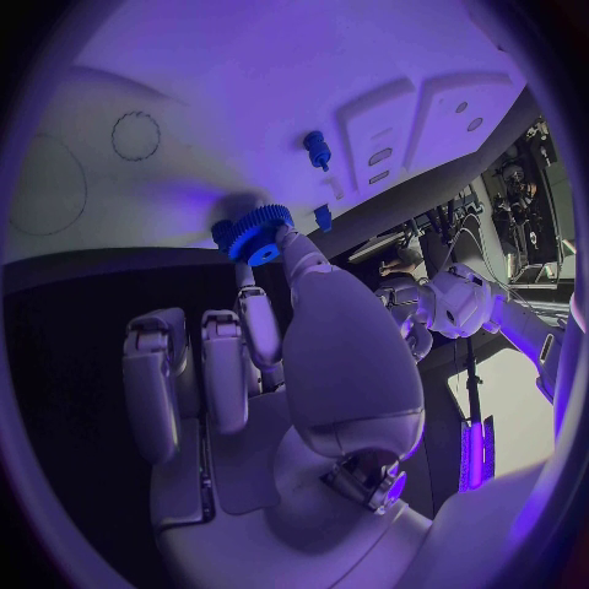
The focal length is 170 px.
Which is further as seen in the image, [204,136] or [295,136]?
[295,136]

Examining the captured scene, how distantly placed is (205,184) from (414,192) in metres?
0.347

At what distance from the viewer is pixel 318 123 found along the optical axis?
3.19 inches

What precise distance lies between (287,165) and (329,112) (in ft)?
0.145

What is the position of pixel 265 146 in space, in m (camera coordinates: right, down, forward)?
(-0.015, -0.073, 0.086)

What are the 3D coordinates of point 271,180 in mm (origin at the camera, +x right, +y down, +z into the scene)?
(-15, -72, 119)

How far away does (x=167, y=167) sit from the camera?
0.065 metres

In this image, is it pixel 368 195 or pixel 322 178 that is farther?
pixel 368 195

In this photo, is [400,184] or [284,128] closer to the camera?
[284,128]

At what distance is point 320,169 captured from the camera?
0.416 ft

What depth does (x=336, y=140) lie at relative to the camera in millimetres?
98

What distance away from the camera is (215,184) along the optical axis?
3.80 inches

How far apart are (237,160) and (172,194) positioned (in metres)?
0.046

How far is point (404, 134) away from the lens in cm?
9.2

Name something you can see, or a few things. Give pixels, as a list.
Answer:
- gear (258, 232)
- board (246, 86)

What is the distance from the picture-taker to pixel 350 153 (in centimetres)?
10.8

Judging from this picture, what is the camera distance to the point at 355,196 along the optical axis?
19.3cm
